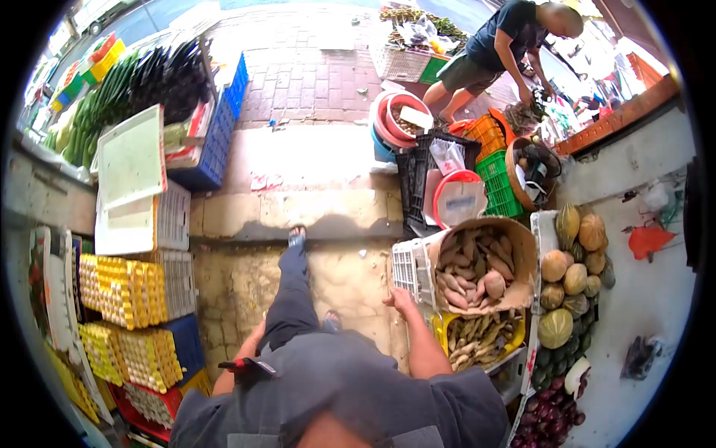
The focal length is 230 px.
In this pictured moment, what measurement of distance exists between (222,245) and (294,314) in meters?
0.89

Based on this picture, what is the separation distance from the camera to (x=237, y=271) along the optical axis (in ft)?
4.10

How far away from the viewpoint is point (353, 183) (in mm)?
1430

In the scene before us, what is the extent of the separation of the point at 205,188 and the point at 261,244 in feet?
1.74

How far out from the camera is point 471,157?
4.061ft

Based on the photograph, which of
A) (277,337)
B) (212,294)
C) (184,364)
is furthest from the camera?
(212,294)

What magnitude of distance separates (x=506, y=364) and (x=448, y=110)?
193.0cm

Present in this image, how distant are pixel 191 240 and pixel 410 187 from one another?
141.4 cm

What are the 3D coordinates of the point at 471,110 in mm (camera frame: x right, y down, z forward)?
(1241, -1106, 1981)

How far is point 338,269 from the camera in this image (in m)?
1.37

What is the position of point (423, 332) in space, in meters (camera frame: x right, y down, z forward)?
(0.182, 0.300, 0.514)

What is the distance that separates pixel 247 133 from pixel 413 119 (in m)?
1.12

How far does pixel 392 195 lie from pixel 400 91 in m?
0.66

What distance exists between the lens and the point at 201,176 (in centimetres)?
116.0

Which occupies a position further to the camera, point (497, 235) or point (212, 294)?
point (212, 294)

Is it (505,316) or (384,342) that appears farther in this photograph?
(384,342)

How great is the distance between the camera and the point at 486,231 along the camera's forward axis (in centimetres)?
101.9

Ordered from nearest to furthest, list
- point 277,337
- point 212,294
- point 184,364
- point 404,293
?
point 277,337
point 404,293
point 184,364
point 212,294

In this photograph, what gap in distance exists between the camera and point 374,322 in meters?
1.32

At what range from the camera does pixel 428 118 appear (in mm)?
1257

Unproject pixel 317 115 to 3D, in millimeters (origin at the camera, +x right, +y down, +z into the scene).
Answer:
(-267, -762, 1603)

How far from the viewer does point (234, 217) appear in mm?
1256

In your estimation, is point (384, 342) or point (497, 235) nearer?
point (497, 235)
